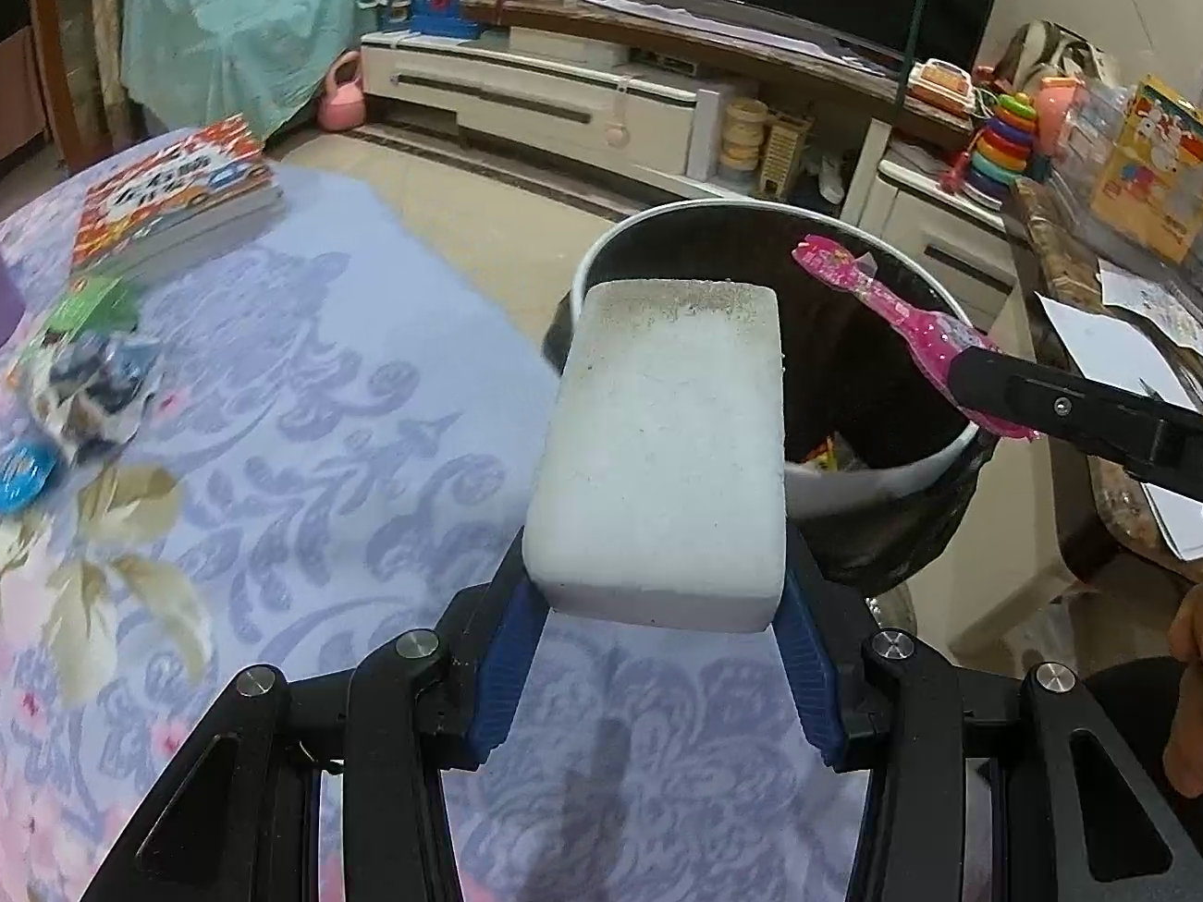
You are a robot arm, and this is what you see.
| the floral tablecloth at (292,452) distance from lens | 186 mm. |
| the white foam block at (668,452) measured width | 45 mm. |
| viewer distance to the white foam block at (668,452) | 104 mm. |
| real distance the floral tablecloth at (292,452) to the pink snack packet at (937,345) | 227 mm. |
